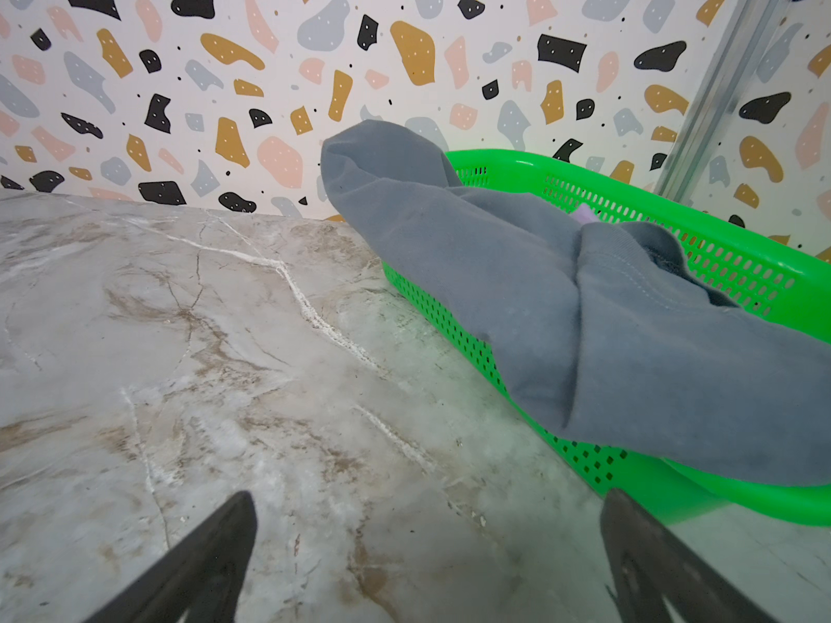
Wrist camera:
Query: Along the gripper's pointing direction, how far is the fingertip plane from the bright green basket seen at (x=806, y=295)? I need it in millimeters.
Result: 176 mm
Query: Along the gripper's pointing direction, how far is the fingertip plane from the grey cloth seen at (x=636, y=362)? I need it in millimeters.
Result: 40 mm
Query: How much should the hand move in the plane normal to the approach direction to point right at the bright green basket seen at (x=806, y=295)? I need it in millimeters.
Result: Right: 288 mm, then down: 23 mm
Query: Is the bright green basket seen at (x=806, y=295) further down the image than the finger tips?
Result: No
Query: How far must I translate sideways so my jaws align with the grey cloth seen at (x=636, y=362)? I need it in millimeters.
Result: Right: 74 mm
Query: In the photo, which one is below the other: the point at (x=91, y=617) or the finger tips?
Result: The point at (x=91, y=617)
